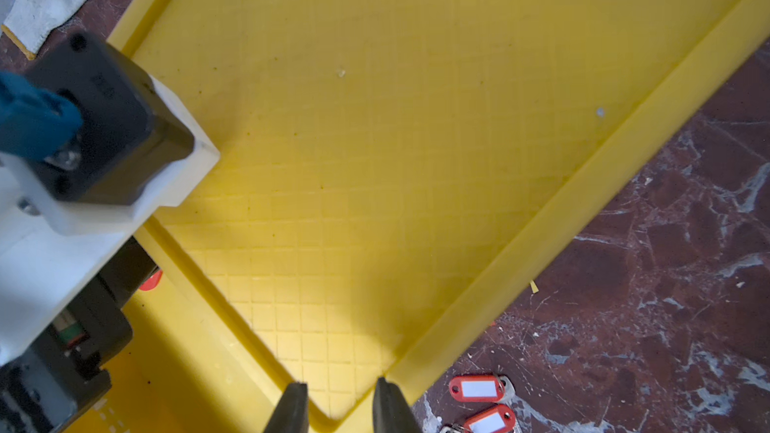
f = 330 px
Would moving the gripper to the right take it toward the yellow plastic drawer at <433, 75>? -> Yes
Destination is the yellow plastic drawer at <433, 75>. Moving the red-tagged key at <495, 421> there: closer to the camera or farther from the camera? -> closer
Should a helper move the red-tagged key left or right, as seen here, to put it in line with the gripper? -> left
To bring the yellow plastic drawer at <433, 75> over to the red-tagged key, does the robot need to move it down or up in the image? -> down
